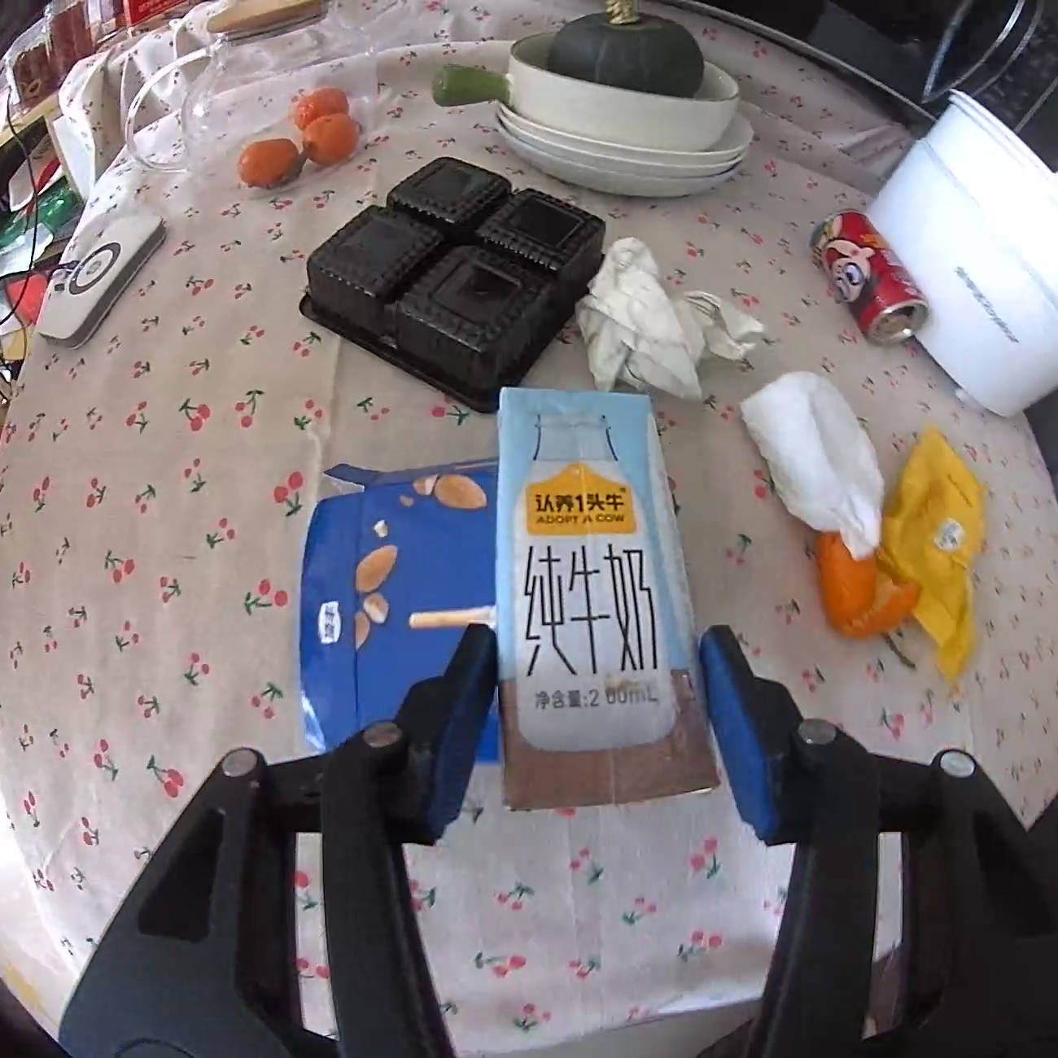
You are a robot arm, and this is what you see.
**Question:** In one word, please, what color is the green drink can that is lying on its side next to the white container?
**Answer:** Red

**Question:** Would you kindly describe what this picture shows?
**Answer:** A black gripper with blue pads is at a carton on a patterned tablecloth, surrounded by food packaging, fruit, crumpled tissues and dishes.

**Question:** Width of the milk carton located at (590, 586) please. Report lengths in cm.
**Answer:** 4.4 cm.

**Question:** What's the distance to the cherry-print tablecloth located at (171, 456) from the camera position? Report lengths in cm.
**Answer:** 15.4 cm.

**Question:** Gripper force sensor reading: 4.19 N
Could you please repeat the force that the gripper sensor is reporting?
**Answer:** 4.19 N

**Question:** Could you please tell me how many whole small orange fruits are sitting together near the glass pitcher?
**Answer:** Three orange fruits

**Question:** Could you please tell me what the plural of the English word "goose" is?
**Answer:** Geese

